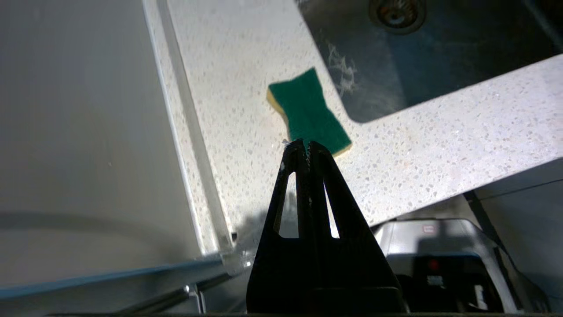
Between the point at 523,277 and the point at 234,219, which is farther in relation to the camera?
the point at 523,277

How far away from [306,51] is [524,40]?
48.3 centimetres

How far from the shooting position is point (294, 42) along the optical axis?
328 millimetres

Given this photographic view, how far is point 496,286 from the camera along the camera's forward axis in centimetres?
79.5

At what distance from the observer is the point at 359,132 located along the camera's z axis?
0.288 metres

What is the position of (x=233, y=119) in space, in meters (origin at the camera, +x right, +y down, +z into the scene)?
(-0.052, -0.044, 0.303)

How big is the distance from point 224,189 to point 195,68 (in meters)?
0.150

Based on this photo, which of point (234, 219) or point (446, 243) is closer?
point (234, 219)

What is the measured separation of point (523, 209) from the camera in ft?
2.438

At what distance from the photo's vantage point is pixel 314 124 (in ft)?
0.910

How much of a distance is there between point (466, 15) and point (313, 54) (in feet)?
1.449

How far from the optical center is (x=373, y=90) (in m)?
0.533

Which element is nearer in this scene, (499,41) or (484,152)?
(484,152)

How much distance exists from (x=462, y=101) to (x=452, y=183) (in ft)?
0.283

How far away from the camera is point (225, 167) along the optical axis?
28.6 centimetres

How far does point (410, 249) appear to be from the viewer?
862 mm

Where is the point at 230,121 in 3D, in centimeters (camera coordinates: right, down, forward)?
(-5.5, -4.3, 30.3)

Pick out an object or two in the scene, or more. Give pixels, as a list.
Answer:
- drain (397, 11)
